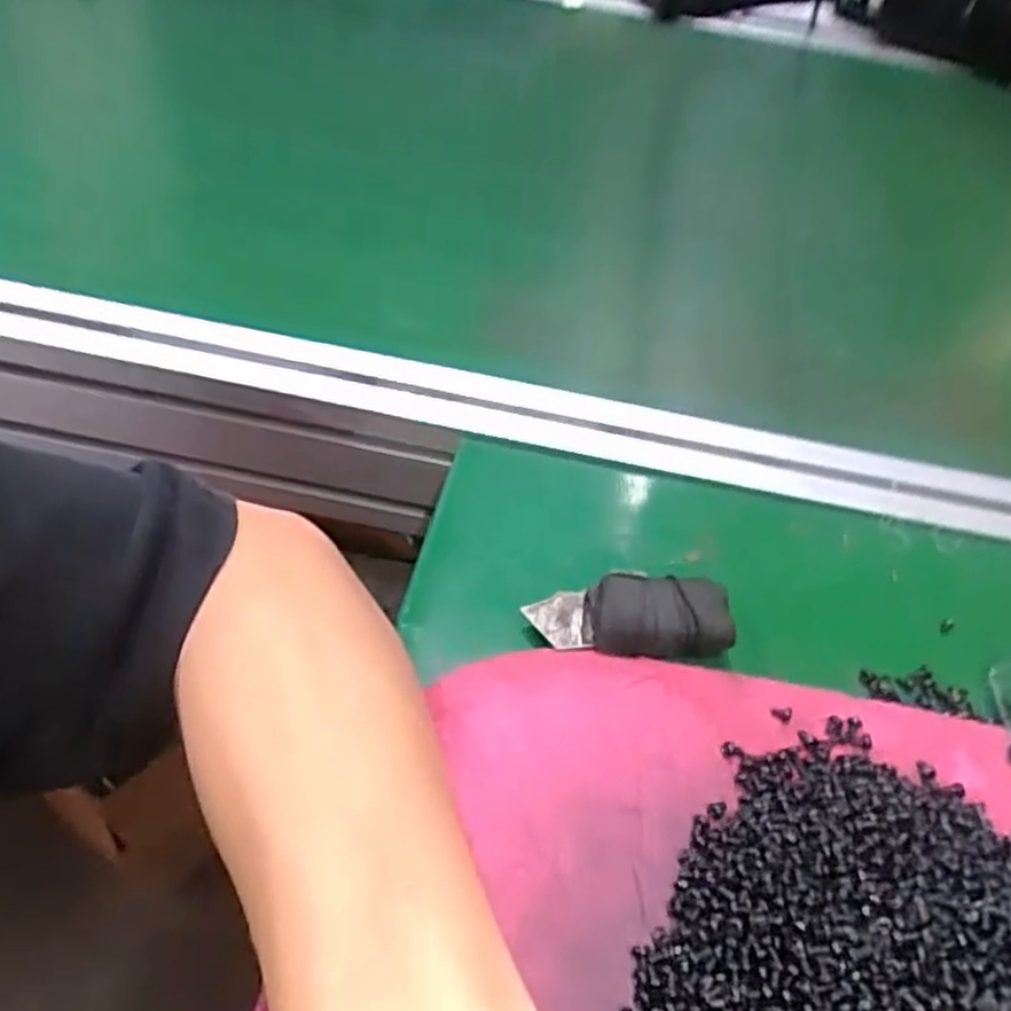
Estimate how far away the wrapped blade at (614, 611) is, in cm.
28.3
